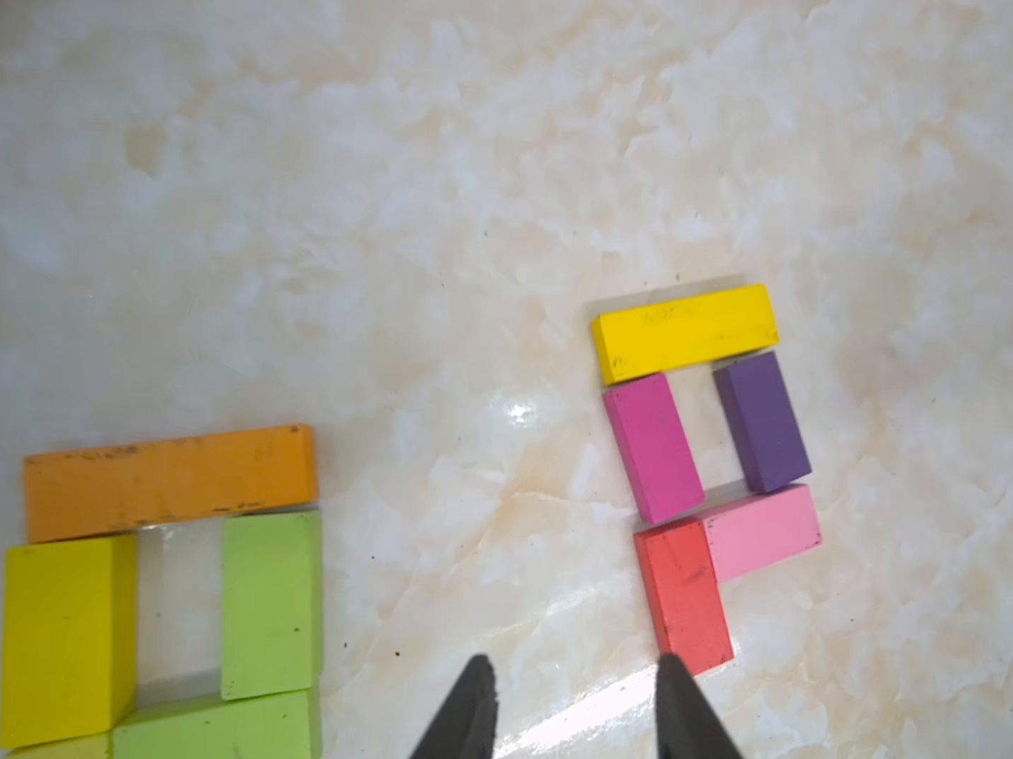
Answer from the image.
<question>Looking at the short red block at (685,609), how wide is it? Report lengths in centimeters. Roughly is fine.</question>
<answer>3 cm</answer>
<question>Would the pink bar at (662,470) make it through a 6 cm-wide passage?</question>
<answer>yes</answer>
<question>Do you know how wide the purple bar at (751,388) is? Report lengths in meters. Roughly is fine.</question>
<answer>0.03 m</answer>
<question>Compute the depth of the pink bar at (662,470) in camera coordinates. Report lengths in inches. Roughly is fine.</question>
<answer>9 in</answer>
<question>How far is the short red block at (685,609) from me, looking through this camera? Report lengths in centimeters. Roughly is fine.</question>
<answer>21 cm</answer>
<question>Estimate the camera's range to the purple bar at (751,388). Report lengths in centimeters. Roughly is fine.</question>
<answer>23 cm</answer>
